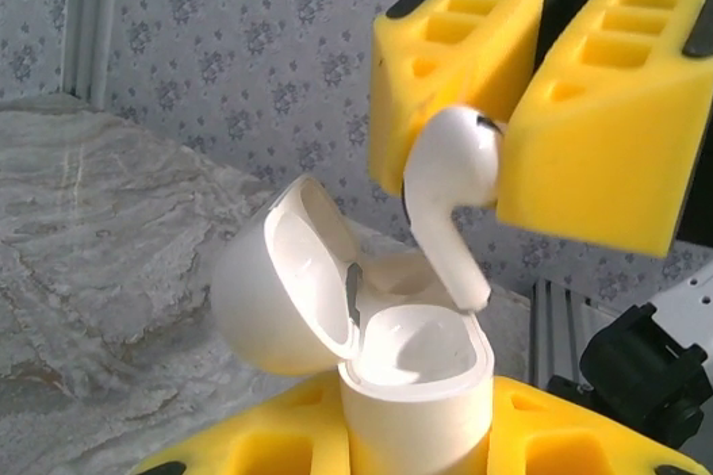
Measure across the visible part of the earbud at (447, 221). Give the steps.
Actual span: about 2.6 cm
Edge pixels: (443, 283), (456, 107)
Span in the image = sqrt((456 - 443)^2 + (283 - 107)^2) = 176 px
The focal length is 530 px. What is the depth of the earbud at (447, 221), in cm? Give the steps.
Depth = focal length * actual span / span in the image = 530 * 2.6 / 176 = 7.8 cm
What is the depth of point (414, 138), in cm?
8.0
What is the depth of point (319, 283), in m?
0.074
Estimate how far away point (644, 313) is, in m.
0.398
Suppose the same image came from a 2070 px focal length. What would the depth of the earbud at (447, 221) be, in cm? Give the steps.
Depth = focal length * actual span / span in the image = 2070 * 2.6 / 176 = 30.6 cm
